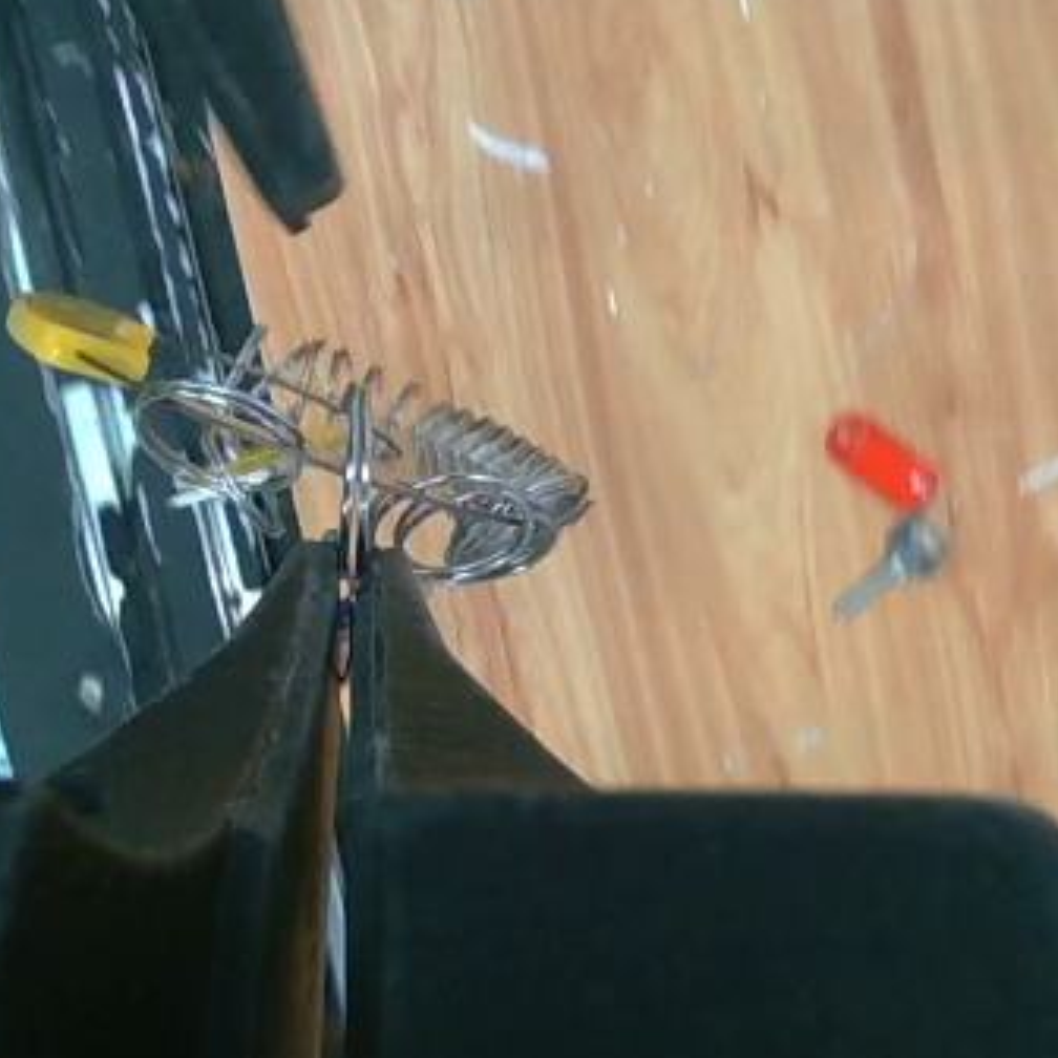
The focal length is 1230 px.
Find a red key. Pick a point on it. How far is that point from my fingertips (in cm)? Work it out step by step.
Where the fingertips would meet: at (349, 578), depth ≈ 14.9 cm
Red key: at (864, 448), depth ≈ 47.7 cm
Forward = object depth − fingertip depth = 47.7 − 14.9 = 32.8 cm
Right of the fingertips ≈ 18.7 cm
Down from the fingertips ≈ -0.7 cm
Straight-line distance = √(forward² + right² + down²) = √(32.8² + 18.7² + (-0.7)²) = 37.8 cm
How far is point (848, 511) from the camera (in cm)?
48.3
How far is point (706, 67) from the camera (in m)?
0.472
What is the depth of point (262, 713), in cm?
9.2
